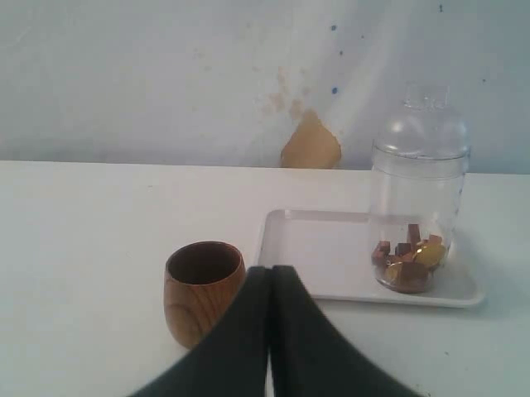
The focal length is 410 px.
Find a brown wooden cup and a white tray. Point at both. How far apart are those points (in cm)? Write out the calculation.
Brown wooden cup: pixel (204, 272), depth ≈ 38.4 cm
White tray: pixel (325, 243), depth ≈ 51.1 cm
Difference across the image ≈ 13.2 cm
Depth difference = 51.1 − 38.4 = 12.7 cm
Distance = √(difference across the image² + depth difference²) = √(13.2² + 12.7²) = 18.3 cm
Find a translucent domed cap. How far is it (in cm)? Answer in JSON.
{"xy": [426, 130], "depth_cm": 35.8}
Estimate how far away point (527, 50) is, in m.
0.652
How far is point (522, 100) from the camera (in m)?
0.688
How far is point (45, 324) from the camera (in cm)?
38.9
